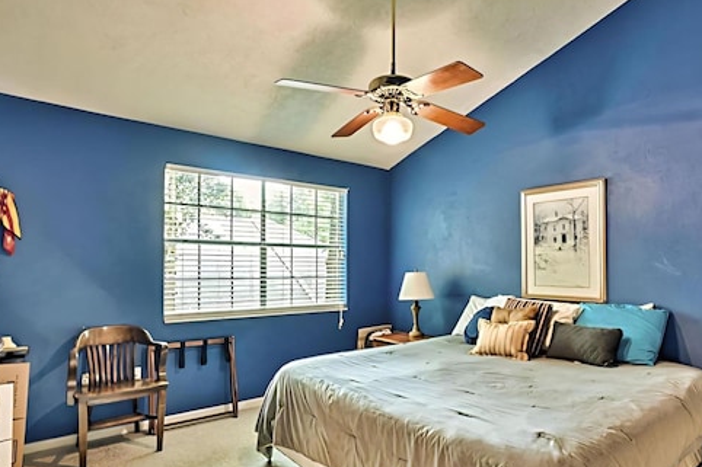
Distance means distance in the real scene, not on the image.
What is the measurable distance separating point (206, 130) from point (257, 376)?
2310 millimetres

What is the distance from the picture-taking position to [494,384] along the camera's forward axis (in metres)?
2.32

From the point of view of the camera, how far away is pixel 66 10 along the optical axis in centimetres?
274

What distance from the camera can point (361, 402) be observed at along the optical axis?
2.17 metres

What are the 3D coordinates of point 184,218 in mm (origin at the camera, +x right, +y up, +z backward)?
(-1441, 116, -4068)

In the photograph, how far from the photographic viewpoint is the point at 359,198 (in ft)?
16.8

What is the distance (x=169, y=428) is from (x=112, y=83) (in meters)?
2.68

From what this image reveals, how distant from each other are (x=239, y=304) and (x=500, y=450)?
10.5ft

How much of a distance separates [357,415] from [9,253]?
2.75 metres

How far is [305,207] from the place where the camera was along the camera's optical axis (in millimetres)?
4786

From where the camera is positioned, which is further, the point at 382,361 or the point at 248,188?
the point at 248,188

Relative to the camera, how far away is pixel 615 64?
3.31m

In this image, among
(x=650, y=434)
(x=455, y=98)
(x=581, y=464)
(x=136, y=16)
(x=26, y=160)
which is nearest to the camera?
(x=581, y=464)

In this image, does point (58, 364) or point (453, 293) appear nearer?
point (58, 364)

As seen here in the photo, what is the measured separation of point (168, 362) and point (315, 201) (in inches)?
82.5

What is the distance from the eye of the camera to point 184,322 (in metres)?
3.98

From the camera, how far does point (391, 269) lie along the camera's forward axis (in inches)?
208

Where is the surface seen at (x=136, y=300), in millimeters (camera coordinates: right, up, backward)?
(-1739, -558, -3795)

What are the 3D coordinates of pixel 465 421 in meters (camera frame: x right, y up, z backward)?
(0.48, -0.78, -1.78)

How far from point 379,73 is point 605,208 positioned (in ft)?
6.66

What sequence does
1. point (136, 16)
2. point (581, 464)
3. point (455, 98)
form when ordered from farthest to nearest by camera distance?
point (455, 98)
point (136, 16)
point (581, 464)

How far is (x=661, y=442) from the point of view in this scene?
5.91 ft

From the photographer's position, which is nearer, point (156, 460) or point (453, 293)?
point (156, 460)
